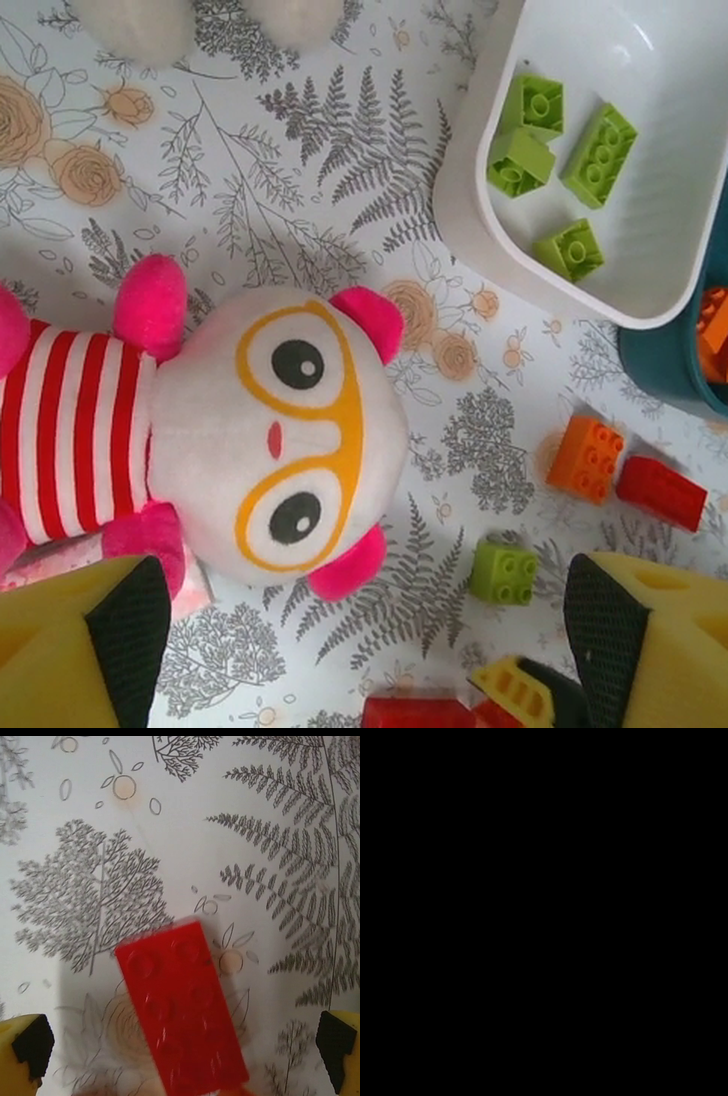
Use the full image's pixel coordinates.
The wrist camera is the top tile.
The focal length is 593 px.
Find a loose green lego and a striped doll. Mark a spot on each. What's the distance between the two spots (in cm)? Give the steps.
Loose green lego: pixel (504, 572), depth ≈ 33.8 cm
Striped doll: pixel (168, 440), depth ≈ 21.0 cm
Offset across the image ≈ 17.8 cm
Depth offset = 33.8 - 21.0 = 12.8 cm
Straight-line distance = √(offset across the image² + depth offset²) = √(17.8² + 12.8²) = 21.9 cm
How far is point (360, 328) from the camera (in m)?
0.265
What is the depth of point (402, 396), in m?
0.336
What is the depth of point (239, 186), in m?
0.296
